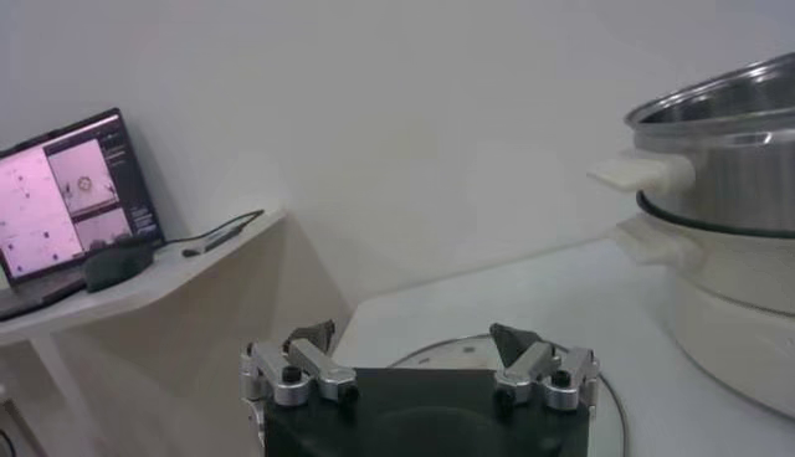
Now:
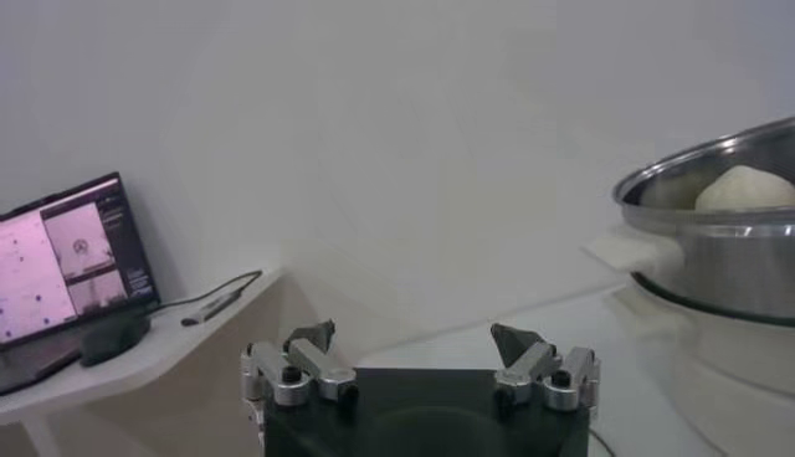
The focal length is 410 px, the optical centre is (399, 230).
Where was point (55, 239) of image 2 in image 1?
[59, 175]
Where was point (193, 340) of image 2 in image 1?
[193, 270]
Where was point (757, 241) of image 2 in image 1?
[777, 148]
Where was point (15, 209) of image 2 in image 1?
[18, 144]
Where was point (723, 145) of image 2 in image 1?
[751, 74]
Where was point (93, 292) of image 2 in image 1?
[99, 229]
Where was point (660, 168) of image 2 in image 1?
[679, 98]
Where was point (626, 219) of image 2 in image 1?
[637, 143]
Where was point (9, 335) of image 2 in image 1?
[20, 270]
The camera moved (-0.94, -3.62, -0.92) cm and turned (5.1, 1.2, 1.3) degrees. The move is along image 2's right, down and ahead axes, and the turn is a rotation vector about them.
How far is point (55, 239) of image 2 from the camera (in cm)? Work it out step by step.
In image 1: (59, 175)
Lens distortion: small
With the camera's turn undone = (59, 175) rotated by (-5.1, -1.2, -1.3) degrees = (46, 219)
Parallax in y = 219 − 239 = -20 px
Pixels from centre = 219 − 230 = -11 px
Depth = (focal length × move down − pixels from centre × move ahead) ÷ parallax = (410 × (-3.62) − (-11) × (-0.92)) ÷ (-20) = (-1484.2 − 10.12) ÷ (-20) = -1494.32 ÷ (-20) = 74.7 cm
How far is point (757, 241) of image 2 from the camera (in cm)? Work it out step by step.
In image 1: (777, 148)
Lens distortion: small
With the camera's turn undone = (777, 148) rotated by (-5.1, -1.2, -1.3) degrees = (755, 178)
Parallax in y = 178 − 241 = -63 px
Pixels from centre = 178 − 230 = -52 px
Depth = (focal length × move down − pixels from centre × move ahead) ÷ parallax = (410 × (-3.62) − (-52) × (-0.92)) ÷ (-63) = (-1484.2 − 47.84) ÷ (-63) = -1532.04 ÷ (-63) = 24.3 cm
